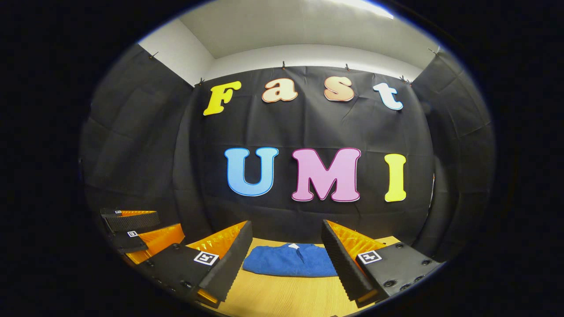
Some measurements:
[request] Is the camera closer to point <282, 133> than to point <365, 182>?
(A) Yes
(B) No
[reply] B
[request] Point <284, 253> is how far from the camera?
(A) 0.338 meters
(B) 0.197 meters
(C) 0.115 meters
(D) 0.581 meters
[reply] D
[request] What's the additional depth of point <239, 186> compared with point <375, 192>?
(A) 0.167 meters
(B) 0.334 meters
[reply] A
[request] Using depth, how far is point <375, 192> from point <259, 119>?
(A) 1.241 meters
(B) 0.863 meters
[reply] B
[request] Give the depth of point <259, 119> relative to the camera.
(A) 1.450 meters
(B) 0.854 meters
[reply] B
[request] camera to point <191, 160> distance pls
(A) 0.429 meters
(B) 1.698 meters
(C) 0.854 meters
[reply] C
[request] What's the straight distance from point <284, 253> over to point <239, 186>?
(A) 0.514 meters
(B) 0.235 meters
[reply] A
